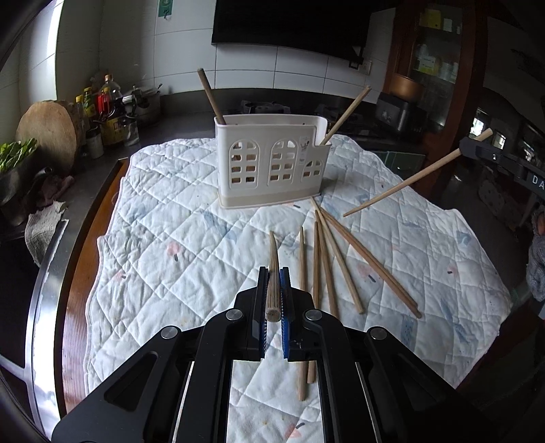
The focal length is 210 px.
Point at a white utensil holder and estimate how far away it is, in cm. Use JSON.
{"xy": [273, 164], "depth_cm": 31.6}
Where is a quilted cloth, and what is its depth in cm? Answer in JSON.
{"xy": [170, 218], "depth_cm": 31.7}
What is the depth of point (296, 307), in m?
0.084
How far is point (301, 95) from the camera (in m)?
1.085
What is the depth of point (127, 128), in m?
0.576
